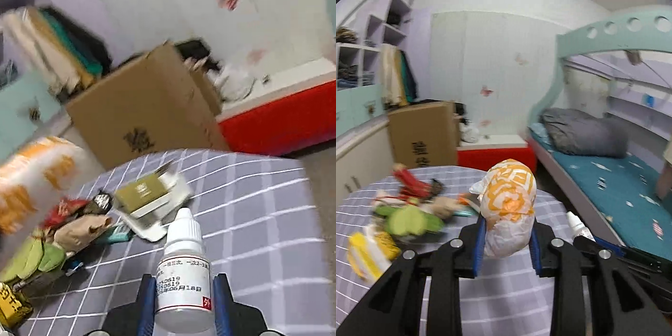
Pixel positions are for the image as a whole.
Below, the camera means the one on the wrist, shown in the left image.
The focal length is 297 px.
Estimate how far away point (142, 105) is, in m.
1.040
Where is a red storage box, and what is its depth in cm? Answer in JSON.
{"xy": [298, 115], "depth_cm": 129.9}
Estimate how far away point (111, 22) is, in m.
1.393
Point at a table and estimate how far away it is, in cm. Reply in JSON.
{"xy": [269, 221], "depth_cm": 23.1}
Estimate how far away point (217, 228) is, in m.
0.258
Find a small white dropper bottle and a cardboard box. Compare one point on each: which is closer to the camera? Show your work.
Small white dropper bottle: pixel (183, 283), depth ≈ 11.1 cm
Cardboard box: pixel (145, 115), depth ≈ 106.6 cm
Compare the depths: 11.1 < 106.6
Closer to the camera: small white dropper bottle
